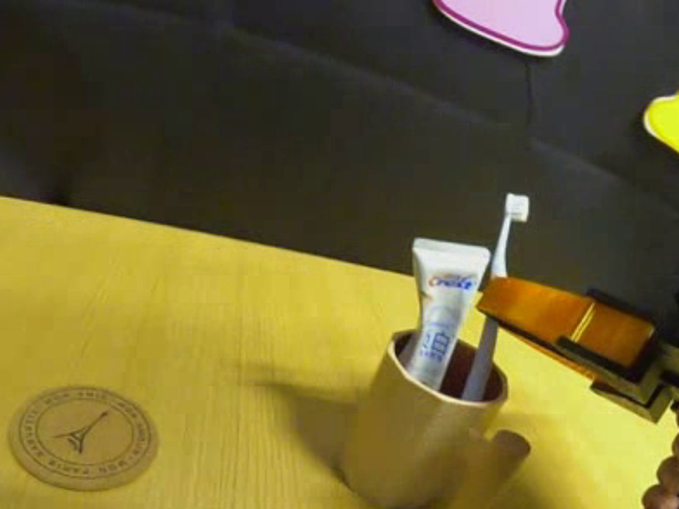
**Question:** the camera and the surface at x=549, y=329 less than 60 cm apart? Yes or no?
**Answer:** Yes.

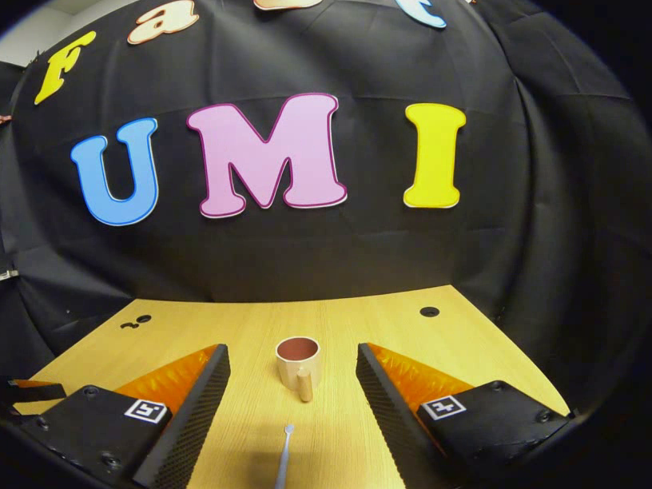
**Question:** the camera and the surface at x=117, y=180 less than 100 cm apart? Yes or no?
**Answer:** Yes.

